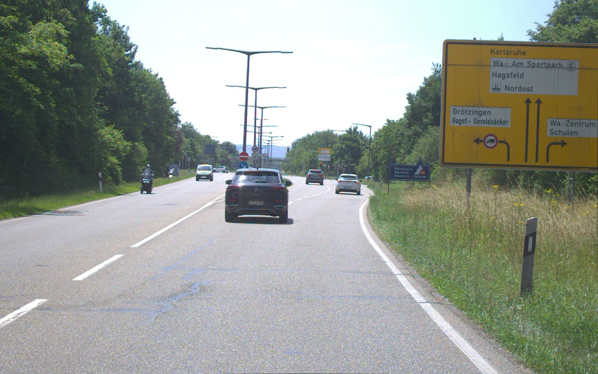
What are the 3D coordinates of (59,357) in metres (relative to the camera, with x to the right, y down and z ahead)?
(-1.87, 1.36, 8.40)

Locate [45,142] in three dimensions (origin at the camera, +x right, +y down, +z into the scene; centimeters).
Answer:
(-1192, -191, 5063)

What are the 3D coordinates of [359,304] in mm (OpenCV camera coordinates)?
(709, 1372, 12158)

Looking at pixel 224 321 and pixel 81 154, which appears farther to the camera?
pixel 81 154

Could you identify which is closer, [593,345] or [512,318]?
[593,345]

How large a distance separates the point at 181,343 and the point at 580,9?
69.6 meters

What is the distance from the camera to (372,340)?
969cm

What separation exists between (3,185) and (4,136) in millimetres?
8347

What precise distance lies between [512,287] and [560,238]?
210 cm

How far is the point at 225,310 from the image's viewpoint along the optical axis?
451 inches

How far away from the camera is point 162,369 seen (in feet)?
26.8

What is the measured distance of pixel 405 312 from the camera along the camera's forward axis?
11.6 metres

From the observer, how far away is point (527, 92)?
26.2 metres

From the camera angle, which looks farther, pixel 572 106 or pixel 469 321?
pixel 572 106

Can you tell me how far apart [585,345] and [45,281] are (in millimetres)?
7628

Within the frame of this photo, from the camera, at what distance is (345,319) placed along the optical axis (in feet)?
35.9

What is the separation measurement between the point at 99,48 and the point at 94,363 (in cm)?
5823

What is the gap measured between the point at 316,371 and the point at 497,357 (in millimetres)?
1761

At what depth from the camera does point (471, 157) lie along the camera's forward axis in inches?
1034

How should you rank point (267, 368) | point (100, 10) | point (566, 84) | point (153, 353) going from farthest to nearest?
point (100, 10)
point (566, 84)
point (153, 353)
point (267, 368)

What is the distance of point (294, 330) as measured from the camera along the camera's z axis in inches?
399

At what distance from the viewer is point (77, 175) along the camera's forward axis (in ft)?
207

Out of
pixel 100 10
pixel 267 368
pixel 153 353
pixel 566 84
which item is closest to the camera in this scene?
pixel 267 368
